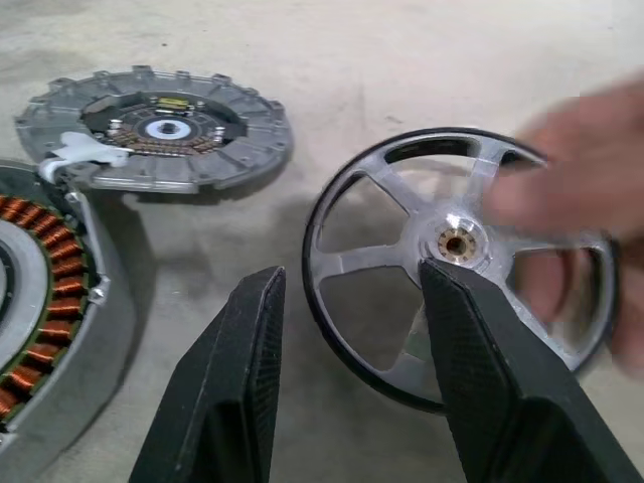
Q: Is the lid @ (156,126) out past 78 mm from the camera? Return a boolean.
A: true
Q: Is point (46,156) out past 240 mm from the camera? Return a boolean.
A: false
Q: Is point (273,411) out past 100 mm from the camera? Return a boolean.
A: false
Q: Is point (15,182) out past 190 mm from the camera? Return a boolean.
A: false
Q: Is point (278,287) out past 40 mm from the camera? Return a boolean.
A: true
